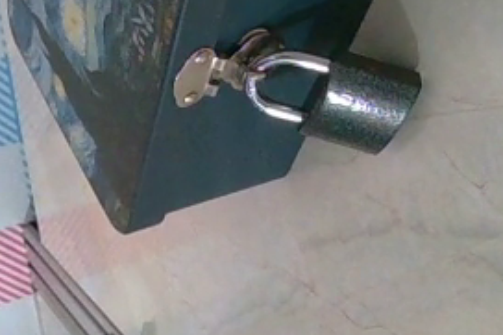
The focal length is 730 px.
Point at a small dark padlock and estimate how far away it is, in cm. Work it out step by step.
Pixel: (363, 99)
Edges: (249, 74), (408, 115)
Size in the image = √((408 - 249)² + (115 - 74)²) = 164 px
True size ≈ 5.0 cm
Distance from the camera = focal length · true size / size in the image = 730 · 5.0 / 164 = 22.3 cm
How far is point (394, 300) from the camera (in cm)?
26.0
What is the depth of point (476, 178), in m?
0.213
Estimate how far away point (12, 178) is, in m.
0.744
